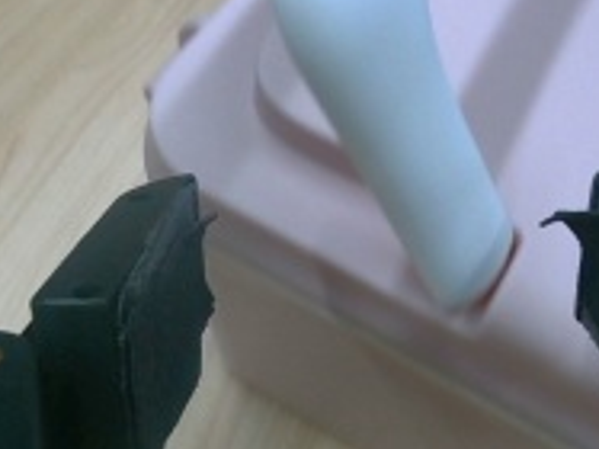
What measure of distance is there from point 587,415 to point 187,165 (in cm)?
9.4

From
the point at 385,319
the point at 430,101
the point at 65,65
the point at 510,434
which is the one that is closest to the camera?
the point at 430,101

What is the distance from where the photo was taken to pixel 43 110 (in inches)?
12.84

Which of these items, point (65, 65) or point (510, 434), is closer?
point (510, 434)

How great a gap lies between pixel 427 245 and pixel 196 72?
71 mm

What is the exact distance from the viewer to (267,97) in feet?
0.482

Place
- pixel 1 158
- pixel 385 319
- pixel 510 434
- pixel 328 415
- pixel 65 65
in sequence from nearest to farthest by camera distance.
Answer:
pixel 385 319, pixel 510 434, pixel 328 415, pixel 1 158, pixel 65 65

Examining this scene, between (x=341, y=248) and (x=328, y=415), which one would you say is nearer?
(x=341, y=248)

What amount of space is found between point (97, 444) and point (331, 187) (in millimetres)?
79

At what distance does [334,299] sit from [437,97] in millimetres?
54

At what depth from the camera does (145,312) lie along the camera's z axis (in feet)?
0.268

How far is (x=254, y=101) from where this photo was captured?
152mm

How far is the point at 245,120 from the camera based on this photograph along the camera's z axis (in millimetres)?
152

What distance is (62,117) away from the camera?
324 millimetres

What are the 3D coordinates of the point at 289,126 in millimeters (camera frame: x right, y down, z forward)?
(-2, -20, 145)

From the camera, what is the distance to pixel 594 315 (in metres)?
0.101

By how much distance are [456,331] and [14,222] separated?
0.727ft

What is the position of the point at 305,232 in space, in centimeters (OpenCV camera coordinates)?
(0.2, 0.2, 14.1)

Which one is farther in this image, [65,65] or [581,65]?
[65,65]

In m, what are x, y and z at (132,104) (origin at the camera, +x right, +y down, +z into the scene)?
(-0.076, -0.055, 0.328)

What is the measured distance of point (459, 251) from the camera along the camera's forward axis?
4.72 inches

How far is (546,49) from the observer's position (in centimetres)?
16.6
